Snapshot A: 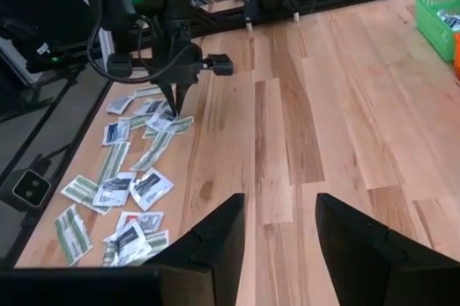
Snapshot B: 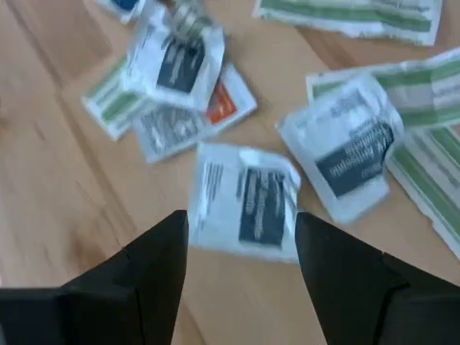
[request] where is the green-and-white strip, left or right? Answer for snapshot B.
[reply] Right.
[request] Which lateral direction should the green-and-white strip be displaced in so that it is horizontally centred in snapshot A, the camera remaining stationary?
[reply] Right.
